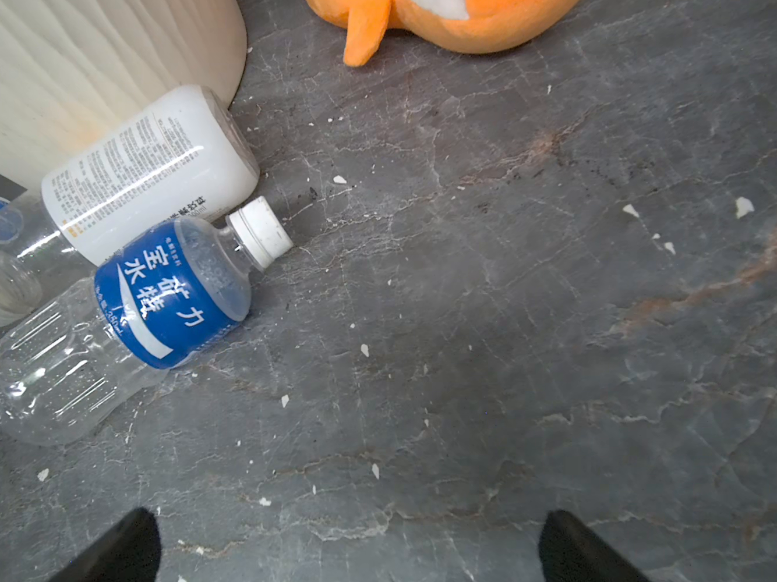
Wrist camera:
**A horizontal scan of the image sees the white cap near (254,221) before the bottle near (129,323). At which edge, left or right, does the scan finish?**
Left

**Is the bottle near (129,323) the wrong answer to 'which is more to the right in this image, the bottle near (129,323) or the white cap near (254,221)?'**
Yes

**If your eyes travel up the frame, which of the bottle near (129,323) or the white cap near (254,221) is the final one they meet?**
The white cap

